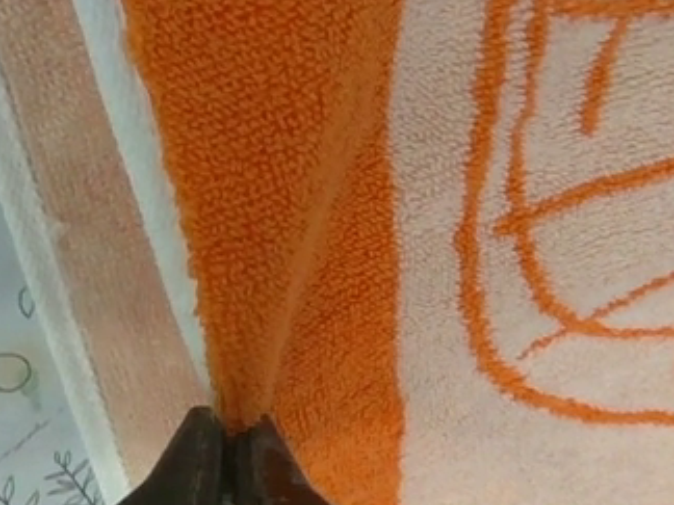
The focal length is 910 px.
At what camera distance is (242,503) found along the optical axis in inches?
4.03

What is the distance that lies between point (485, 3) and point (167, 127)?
0.058 m

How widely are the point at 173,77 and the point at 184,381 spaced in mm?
55

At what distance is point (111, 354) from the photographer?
15.5 centimetres

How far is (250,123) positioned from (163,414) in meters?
0.058

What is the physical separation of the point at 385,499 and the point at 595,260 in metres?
0.069

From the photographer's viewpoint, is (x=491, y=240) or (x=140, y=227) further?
(x=491, y=240)

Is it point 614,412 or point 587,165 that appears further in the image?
point 614,412

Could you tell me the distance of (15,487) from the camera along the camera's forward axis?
16.5 centimetres

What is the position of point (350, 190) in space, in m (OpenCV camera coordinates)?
(0.002, -0.011, 0.158)

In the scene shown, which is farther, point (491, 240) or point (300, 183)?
point (491, 240)

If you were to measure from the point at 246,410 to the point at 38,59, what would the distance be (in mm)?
69

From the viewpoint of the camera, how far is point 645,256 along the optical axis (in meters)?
0.205

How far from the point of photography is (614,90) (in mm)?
178

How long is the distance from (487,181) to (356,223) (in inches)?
1.12

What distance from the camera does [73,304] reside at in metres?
0.149

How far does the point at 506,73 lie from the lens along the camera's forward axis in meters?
0.164

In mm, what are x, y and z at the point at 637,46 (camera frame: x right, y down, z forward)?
(54, -37, 175)

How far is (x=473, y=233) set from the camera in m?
0.178

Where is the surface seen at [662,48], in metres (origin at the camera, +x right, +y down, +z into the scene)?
(0.060, -0.038, 0.179)

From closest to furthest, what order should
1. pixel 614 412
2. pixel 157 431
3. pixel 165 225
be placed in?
pixel 165 225 → pixel 157 431 → pixel 614 412

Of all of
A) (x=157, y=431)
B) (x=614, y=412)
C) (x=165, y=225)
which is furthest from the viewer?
(x=614, y=412)

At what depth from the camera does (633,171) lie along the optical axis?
0.626ft
